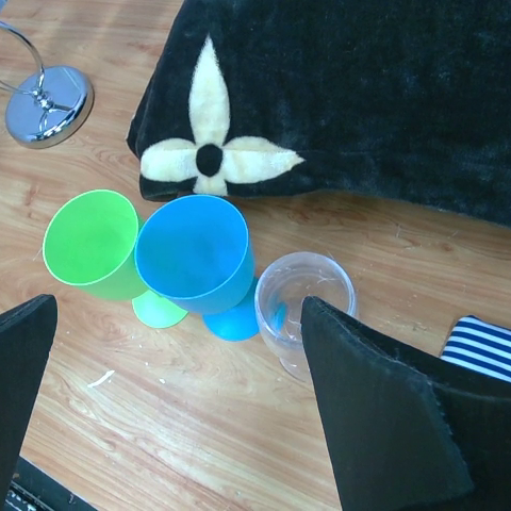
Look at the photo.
**Question:** The striped cloth @ 504,353 vs. the green cup @ 93,233: which is farther from the gripper fingertips?
**Answer:** the striped cloth

**Question:** To get to the striped cloth @ 504,353, must the blue cup @ 194,256 move right or left in the picture?
**Answer:** right

**Question:** I need the image direction: is the striped cloth @ 504,353 up or down from the blue cup @ 194,256 in this shot?
**Answer:** down

